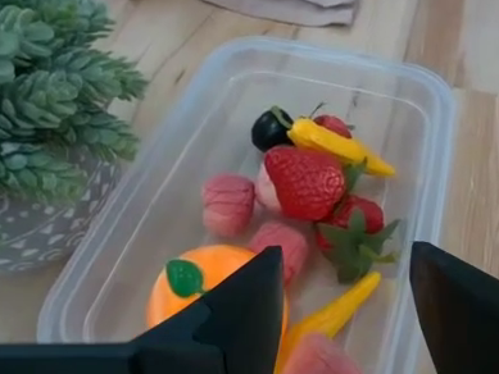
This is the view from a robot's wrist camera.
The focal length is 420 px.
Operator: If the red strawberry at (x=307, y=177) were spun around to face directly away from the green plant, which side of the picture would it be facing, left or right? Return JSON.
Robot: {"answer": "right"}
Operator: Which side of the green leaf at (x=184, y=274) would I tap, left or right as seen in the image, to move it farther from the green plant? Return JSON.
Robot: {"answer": "left"}
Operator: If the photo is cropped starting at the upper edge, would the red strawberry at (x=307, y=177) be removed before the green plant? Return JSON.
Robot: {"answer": "no"}
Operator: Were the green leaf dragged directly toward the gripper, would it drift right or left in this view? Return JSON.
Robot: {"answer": "right"}
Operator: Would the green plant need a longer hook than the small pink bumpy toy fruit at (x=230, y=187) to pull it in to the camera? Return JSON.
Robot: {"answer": "no"}
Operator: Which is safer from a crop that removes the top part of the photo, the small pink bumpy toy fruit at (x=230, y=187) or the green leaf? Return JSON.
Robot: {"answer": "the green leaf"}
